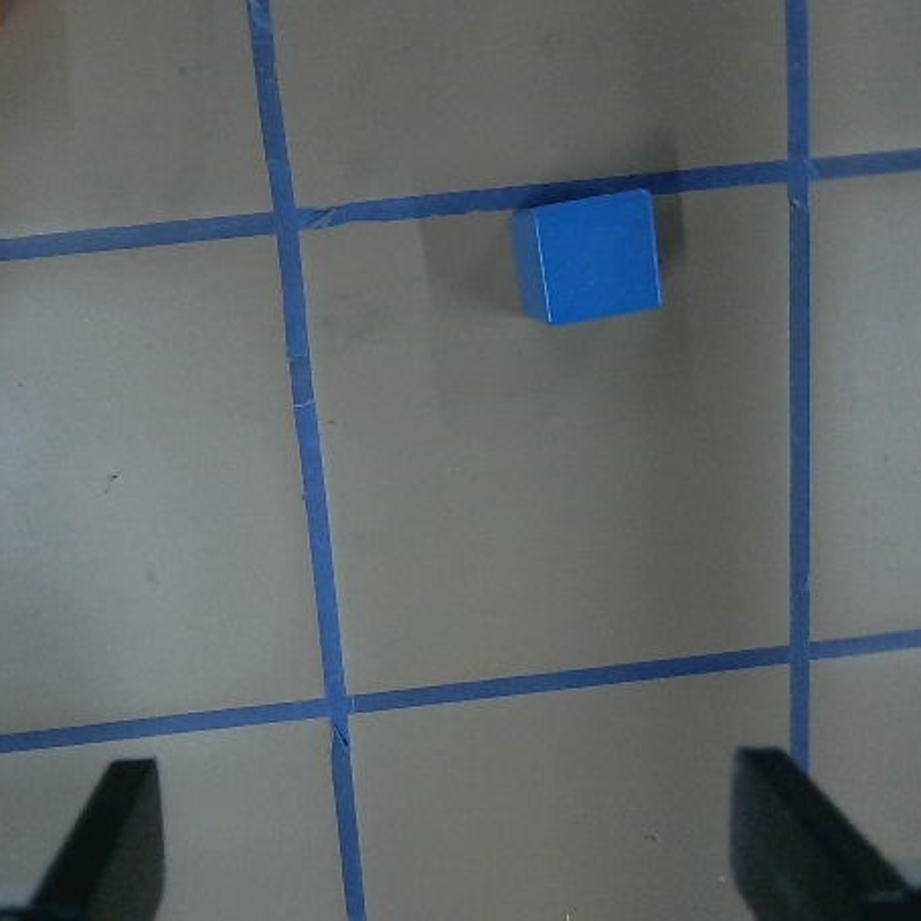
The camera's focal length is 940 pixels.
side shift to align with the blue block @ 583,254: right by 7.3cm
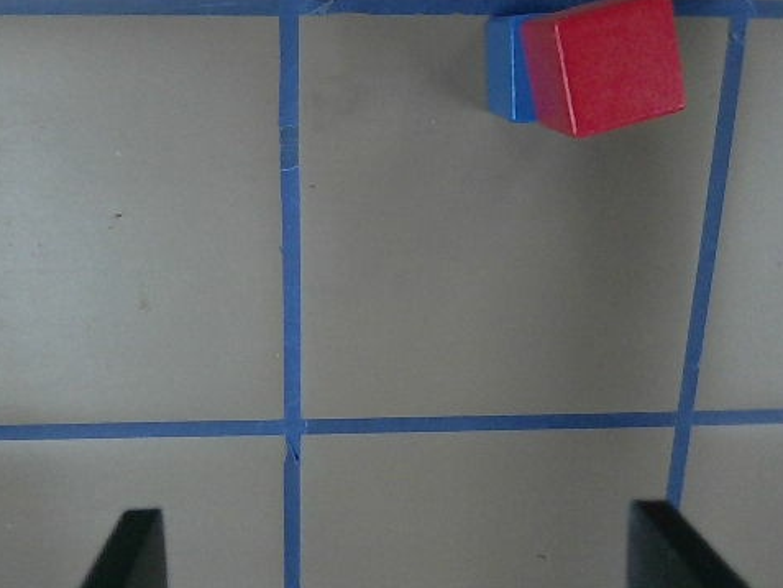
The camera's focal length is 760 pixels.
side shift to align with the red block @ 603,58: right by 9.5cm
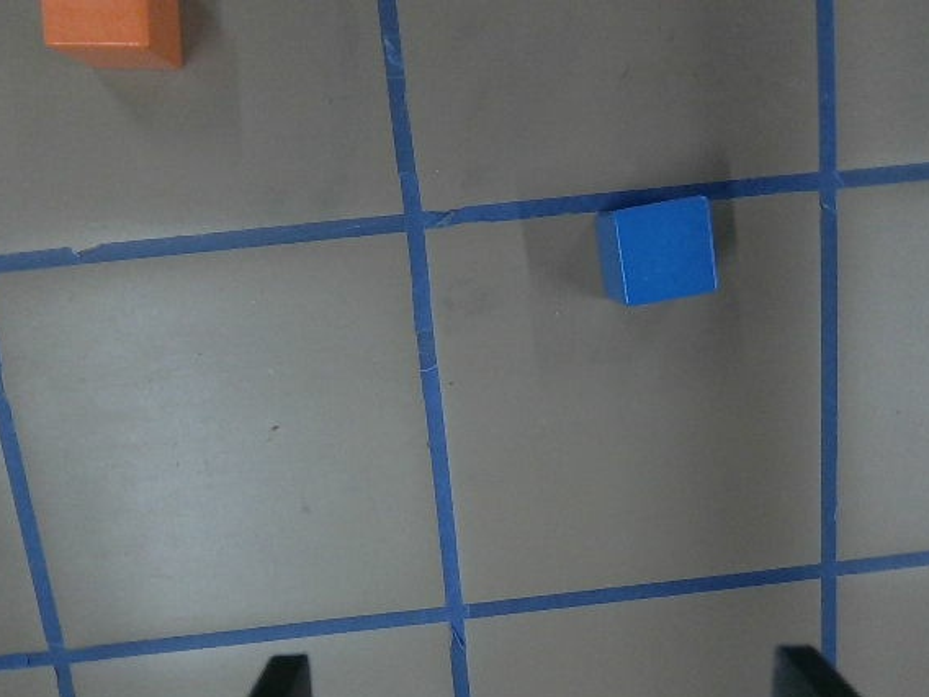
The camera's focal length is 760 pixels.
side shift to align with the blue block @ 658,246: right by 7.6cm
